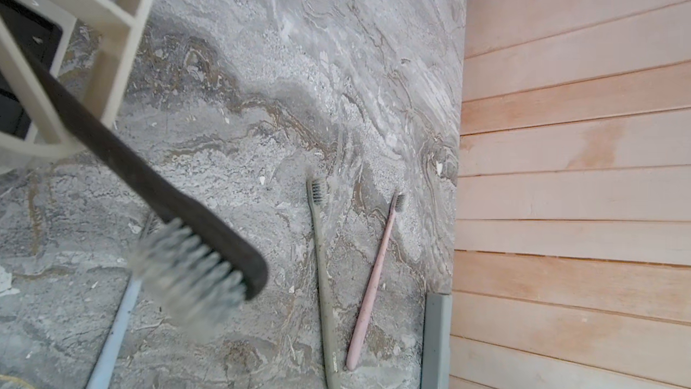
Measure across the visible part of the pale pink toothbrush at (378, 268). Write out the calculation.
Physical size ≈ 18.0 cm
Opposite edges: (349, 370), (400, 194)
Size in the image = sqrt((400 - 349)^2 + (370 - 194)^2) = 183 px
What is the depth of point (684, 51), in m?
0.45
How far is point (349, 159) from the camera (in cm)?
34.6
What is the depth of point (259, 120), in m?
0.26
